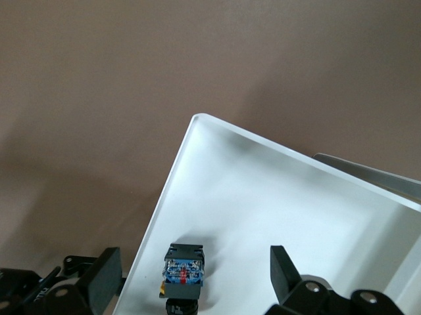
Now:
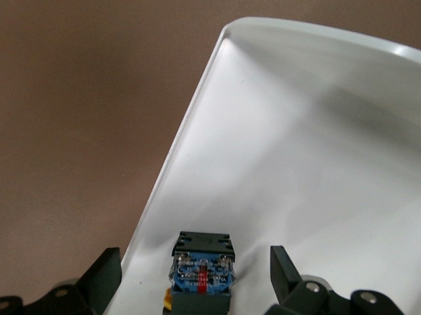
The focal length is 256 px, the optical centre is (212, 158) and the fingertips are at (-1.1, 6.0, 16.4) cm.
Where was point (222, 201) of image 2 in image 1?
[198, 223]
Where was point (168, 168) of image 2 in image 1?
[161, 205]
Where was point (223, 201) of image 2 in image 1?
[199, 223]
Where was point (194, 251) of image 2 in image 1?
[177, 258]
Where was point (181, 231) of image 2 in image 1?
[171, 244]
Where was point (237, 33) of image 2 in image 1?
[203, 118]
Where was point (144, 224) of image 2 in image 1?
[147, 239]
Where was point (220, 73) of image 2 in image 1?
[193, 141]
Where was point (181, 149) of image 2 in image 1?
[168, 192]
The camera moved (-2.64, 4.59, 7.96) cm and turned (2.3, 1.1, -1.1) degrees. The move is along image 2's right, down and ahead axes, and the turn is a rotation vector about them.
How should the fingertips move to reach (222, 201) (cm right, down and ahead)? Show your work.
In image 1: (198, 223)
Lens distortion: small
Without the rotation = (198, 223) rotated by (-2.3, -1.1, 1.1) degrees = (192, 234)
Parallax in y = 234 - 201 = 33 px
Pixels from centre = 234 - 158 = 76 px
Depth = (focal length * move down - pixels from centre * move ahead) / parallax = (256 * 4.59 - 76 * 7.96) / 33 = (1175.04 - 604.96) / 33 = 570.08 / 33 = 17.3 cm
Right of the camera = (x - centre x) * depth / focal length = (222 - 212) * 17.3 / 256 = 0.7 cm
Down from the camera = (y - centre y) * depth / focal length = (201 - 158) * 17.3 / 256 = 2.9 cm
From the fingertips = (right, down, depth) - fingertips = (0.7, 2.9, 17.3) - (-1.1, 6.0, 16.4) = (1.8, -3.1, 0.9) cm
Between the fingers? no
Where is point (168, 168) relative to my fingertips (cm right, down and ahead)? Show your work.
In image 1: (161, 205)
Lens distortion: small
Without the rotation = (161, 205) rotated by (-2.3, -1.1, 1.1) degrees = (154, 215)
Parallax in y = 215 - 168 = 47 px
Pixels from centre = 215 - 158 = 57 px
Depth = (focal length * move down - pixels from centre * move ahead) / parallax = (256 * 4.59 - 57 * 7.96) / 47 = (1175.04 - 453.72) / 47 = 721.32 / 47 = 15.3 cm
Right of the camera = (x - centre x) * depth / focal length = (168 - 212) * 15.3 / 256 = -2.6 cm
Down from the camera = (y - centre y) * depth / focal length = (168 - 158) * 15.3 / 256 = 0.6 cm
From the fingertips = (right, down, depth) - fingertips = (-2.6, 0.6, 15.3) - (-1.1, 6.0, 16.4) = (-1.5, -5.4, -1.1) cm
Between the fingers? no
